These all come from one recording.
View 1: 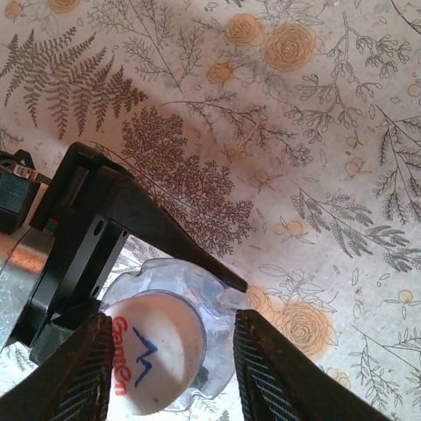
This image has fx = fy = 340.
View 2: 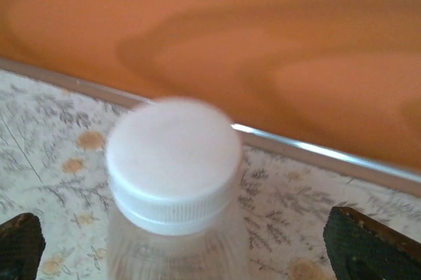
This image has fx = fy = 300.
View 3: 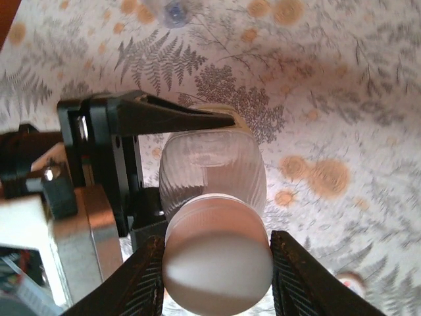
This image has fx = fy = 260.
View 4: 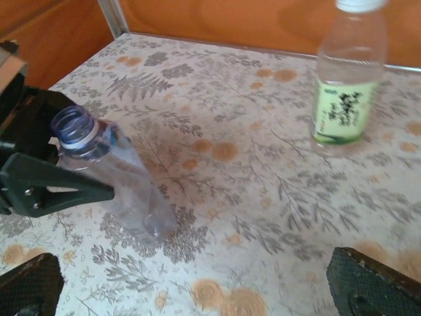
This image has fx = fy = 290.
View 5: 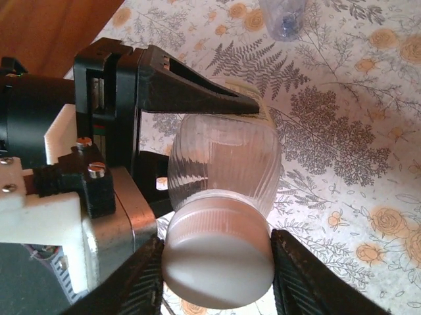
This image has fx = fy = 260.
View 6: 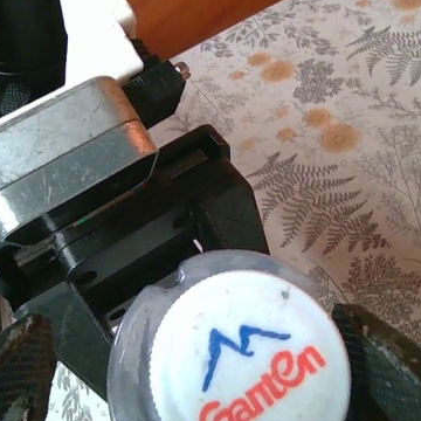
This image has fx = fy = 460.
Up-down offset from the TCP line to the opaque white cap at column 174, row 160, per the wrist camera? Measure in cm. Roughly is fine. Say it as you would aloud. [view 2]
up three centimetres
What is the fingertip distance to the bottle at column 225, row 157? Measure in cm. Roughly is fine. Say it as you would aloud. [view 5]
four centimetres
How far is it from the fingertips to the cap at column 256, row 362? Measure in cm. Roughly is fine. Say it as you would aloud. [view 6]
three centimetres
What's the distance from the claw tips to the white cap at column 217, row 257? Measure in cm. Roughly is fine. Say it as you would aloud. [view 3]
one centimetre
